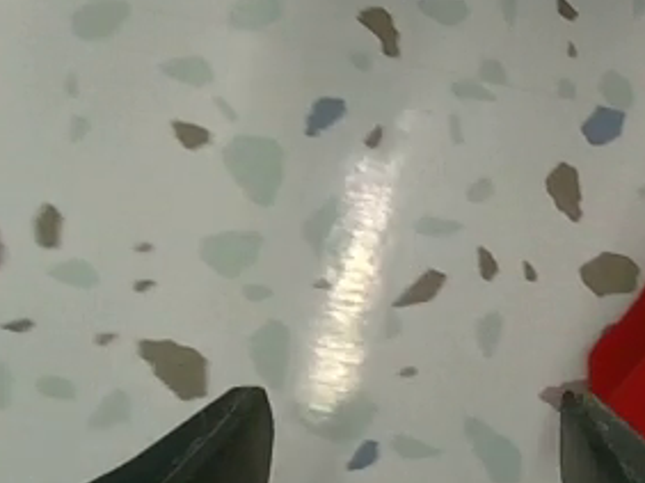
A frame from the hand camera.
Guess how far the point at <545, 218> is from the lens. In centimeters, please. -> about 28.2 cm
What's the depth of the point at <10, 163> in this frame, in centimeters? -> about 29.8 cm
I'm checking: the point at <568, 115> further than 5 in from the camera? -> yes
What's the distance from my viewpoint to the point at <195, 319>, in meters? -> about 0.284 m
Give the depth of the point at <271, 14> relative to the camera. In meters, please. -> about 0.302 m
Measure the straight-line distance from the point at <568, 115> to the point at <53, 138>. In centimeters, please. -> about 16.6 cm
